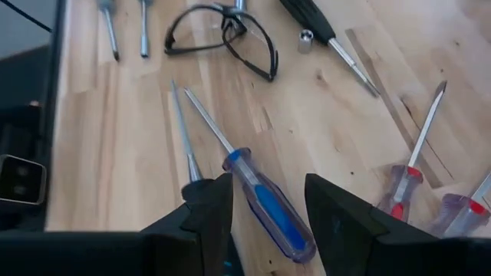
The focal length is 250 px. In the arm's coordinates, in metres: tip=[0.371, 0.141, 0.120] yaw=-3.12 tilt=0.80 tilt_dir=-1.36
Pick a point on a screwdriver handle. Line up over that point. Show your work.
Screwdriver handle: at (270, 205)
Going straight down, the gripper lands at: (283, 212)
Error right in the picture ≈ -0.009 m
Error up in the picture ≈ 0.005 m
Picture right, in the arm's axes = (cos(yaw), sin(yaw)) = (cos(-3.12), sin(-3.12)) = (-1.000, -0.022)
Picture up, in the arm's axes = (-sin(yaw), cos(yaw)) = (0.022, -1.000)
Move = error right · picture right + error up · picture up = -0.009 · (-1.000, -0.022) + 0.005 · (0.022, -1.000) = (0.009, -0.005) m
Goal = tip + move = (0.371, 0.141) + (0.009, -0.005) = (0.380, 0.136) m
Length of the move = √(0.009² + (-0.005)²) = 0.010 m
Lined up already (within 0.02 m)? 0.010 < 0.02, so yes
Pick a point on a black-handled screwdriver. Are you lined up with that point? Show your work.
Black-handled screwdriver: at (304, 11)
Going straight down, the gripper lands at: (283, 212)
Error right in the picture ≈ 0.039 m
Error up in the picture ≈ 0.225 m
Picture right, in the arm's axes = (cos(yaw), sin(yaw)) = (cos(-3.12), sin(-3.12)) = (-1.000, -0.022)
Picture up, in the arm's axes = (-sin(yaw), cos(yaw)) = (0.022, -1.000)
Move = error right · picture right + error up · picture up = 0.039 · (-1.000, -0.022) + 0.225 · (0.022, -1.000) = (-0.034, -0.226) m
Goal = tip + move = (0.371, 0.141) + (-0.034, -0.226) = (0.337, -0.085) m
Length of the move = √((-0.034)² + (-0.226)²) = 0.229 m
Lined up (within 0.02 m)? 0.229 ≥ 0.02, so no
